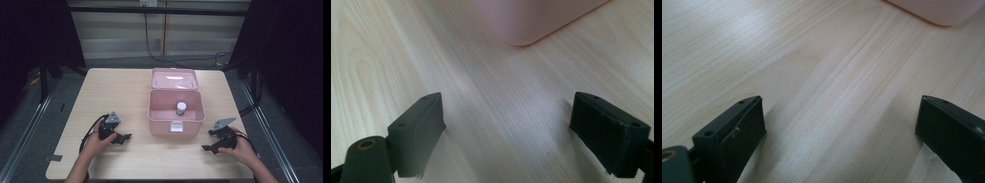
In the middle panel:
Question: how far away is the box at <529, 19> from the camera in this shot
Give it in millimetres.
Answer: 96 millimetres

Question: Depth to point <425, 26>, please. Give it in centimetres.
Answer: 13.5 centimetres

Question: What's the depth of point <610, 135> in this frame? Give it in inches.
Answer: 2.5 inches

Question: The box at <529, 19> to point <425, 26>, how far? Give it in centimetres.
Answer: 8.7 centimetres

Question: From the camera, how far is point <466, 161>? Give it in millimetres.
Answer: 99 millimetres

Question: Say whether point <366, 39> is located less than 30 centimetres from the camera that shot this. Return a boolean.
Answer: true

